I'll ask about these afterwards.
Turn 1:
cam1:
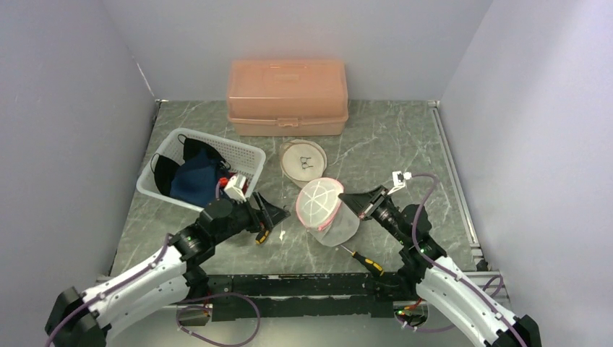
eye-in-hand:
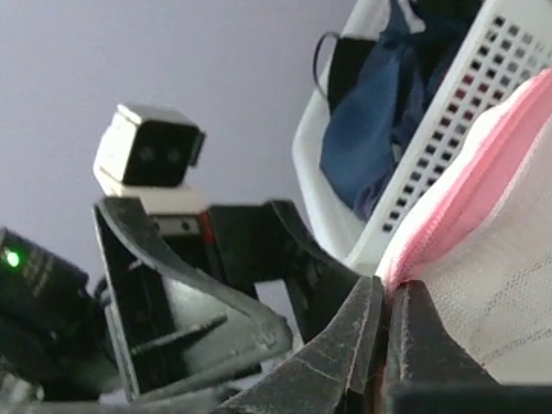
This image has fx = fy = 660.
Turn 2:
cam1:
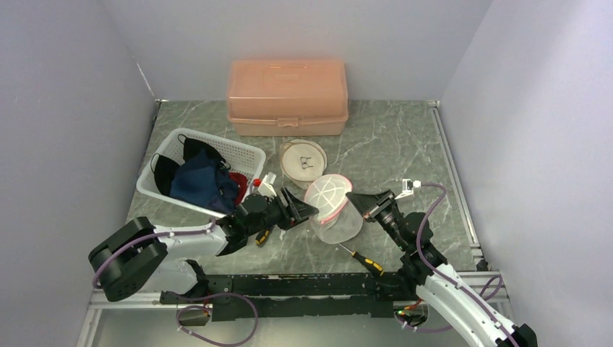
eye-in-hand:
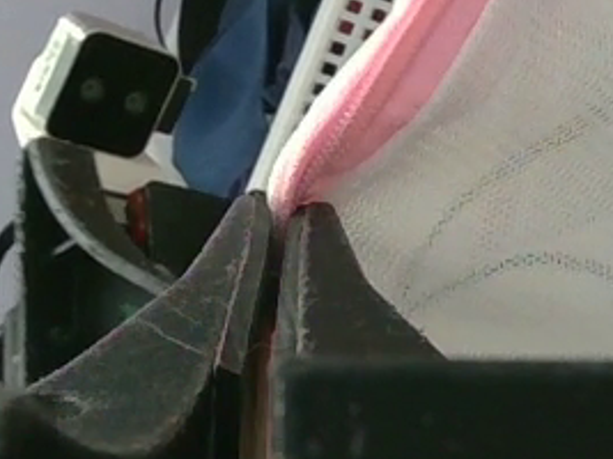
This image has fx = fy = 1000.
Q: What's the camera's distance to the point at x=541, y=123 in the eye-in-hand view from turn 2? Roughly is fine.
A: approx. 0.16 m
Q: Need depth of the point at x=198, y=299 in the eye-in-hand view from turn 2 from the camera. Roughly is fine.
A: approx. 0.10 m
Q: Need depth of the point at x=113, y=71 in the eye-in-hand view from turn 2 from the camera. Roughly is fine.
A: approx. 0.35 m
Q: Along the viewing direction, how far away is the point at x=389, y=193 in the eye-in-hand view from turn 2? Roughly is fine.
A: approx. 0.15 m
